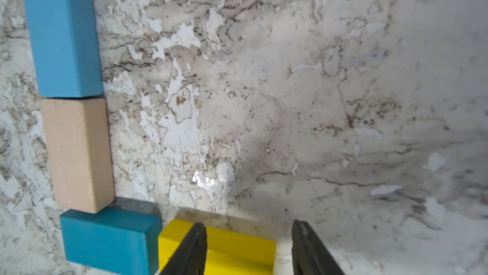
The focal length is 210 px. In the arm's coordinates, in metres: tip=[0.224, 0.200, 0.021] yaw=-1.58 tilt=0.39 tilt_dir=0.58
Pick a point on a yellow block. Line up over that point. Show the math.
Yellow block: pixel (235, 268)
Going straight down, the gripper lands at: (252, 215)
Offset right in the image ≈ -0.004 m
Offset up in the image ≈ -0.016 m
Image right, in the arm's axes = (cos(yaw), sin(yaw)) = (cos(-1.58), sin(-1.58)) = (-0.009, -1.000)
Image up, in the arm's axes = (-sin(yaw), cos(yaw)) = (1.000, -0.009)
Move = offset right × image right + offset up × image up = -0.004 × (-0.009, -1.000) + (-0.016) × (1.000, -0.009) = (-0.016, 0.004) m
Target = tip + move = (0.224, 0.200) + (-0.016, 0.004) = (0.208, 0.204) m
Length of the move = √((-0.016)² + 0.004²) = 0.016 m
Already lined up (within 0.02 m)? 0.016 < 0.02, so yes
